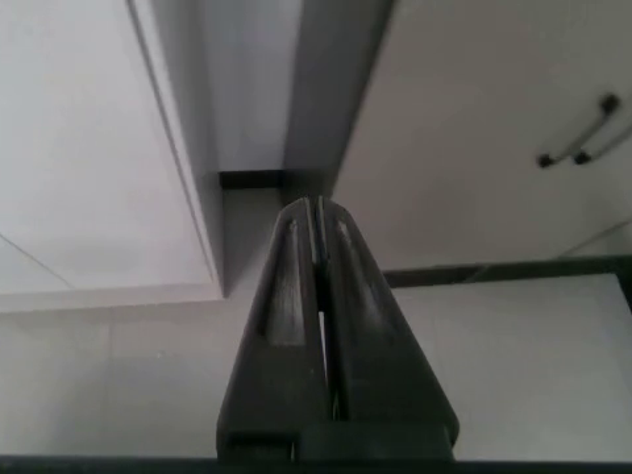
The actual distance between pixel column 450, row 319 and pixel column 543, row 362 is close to 255 mm.
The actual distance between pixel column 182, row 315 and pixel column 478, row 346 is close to 727 mm.
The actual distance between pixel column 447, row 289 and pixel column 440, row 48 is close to 844 mm.
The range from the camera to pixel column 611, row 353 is 1165 mm.
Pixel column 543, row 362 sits 1116 mm from the camera.
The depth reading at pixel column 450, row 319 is 1101 mm.
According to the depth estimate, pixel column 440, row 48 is 374 mm from the camera.
